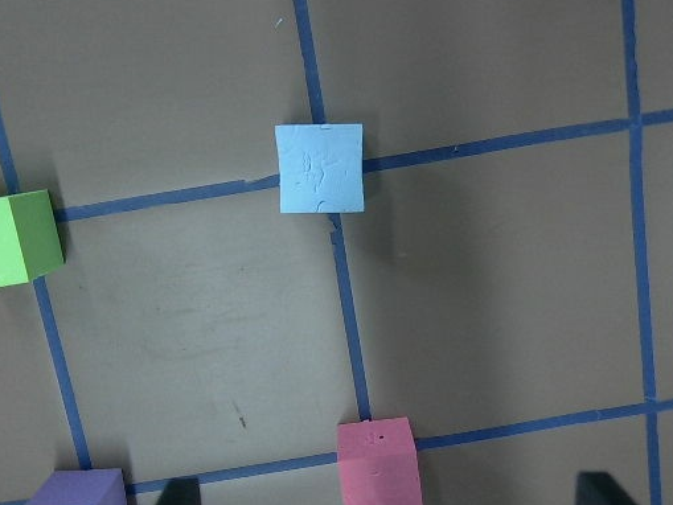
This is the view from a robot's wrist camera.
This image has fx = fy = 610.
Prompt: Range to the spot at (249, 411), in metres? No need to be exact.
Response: 0.51 metres

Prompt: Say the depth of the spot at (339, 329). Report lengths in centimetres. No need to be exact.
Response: 50 centimetres

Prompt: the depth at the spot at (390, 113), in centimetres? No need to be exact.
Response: 47 centimetres

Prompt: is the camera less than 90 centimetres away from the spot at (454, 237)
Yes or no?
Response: yes

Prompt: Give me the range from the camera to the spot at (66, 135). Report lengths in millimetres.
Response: 469 millimetres

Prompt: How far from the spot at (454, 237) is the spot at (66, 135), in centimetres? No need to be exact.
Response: 31 centimetres

